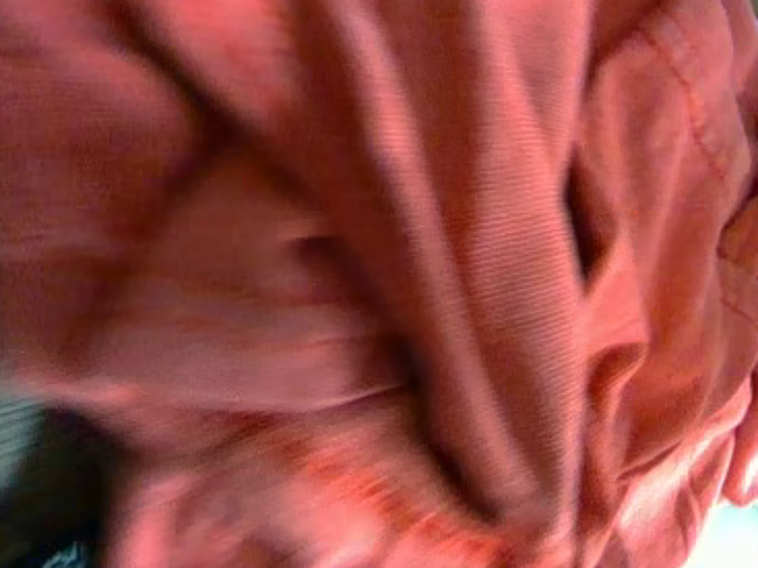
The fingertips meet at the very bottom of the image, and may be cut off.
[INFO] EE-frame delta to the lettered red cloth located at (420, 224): 0.1 inches left, 1.7 inches up, 0.6 inches forward
